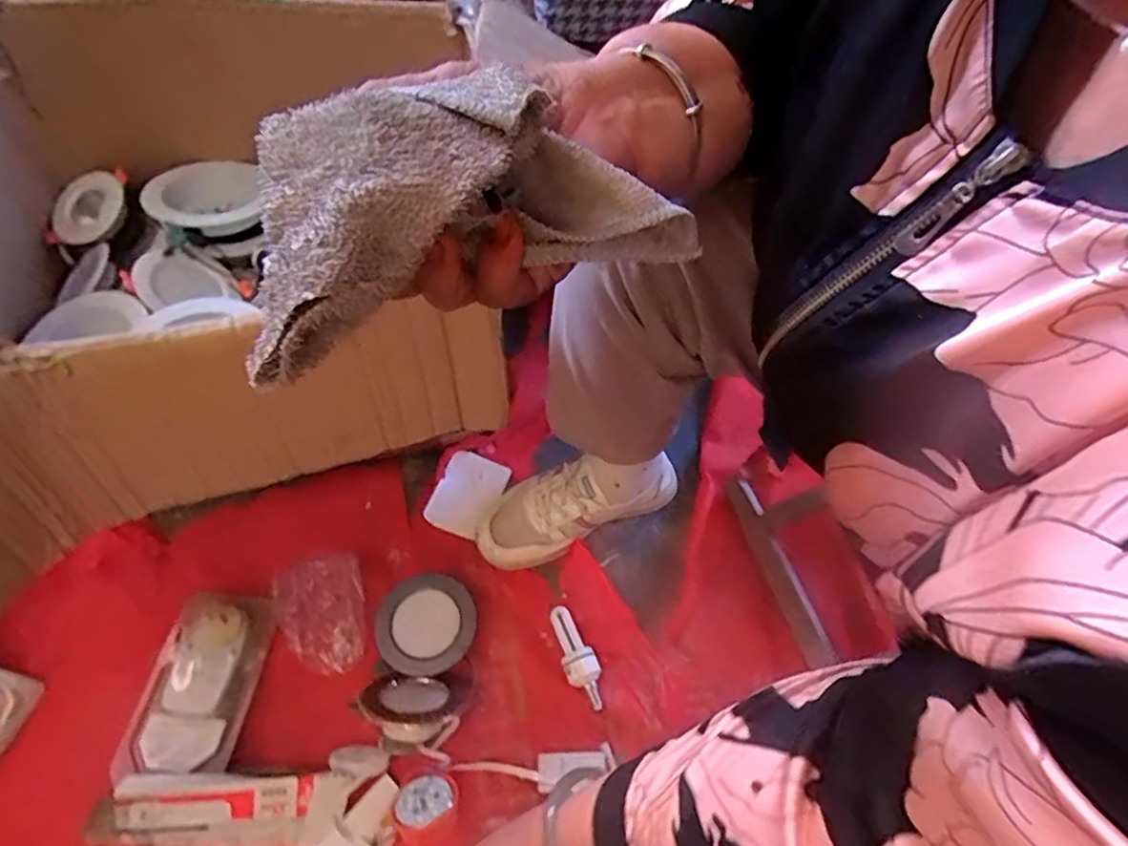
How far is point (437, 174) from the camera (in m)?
0.17
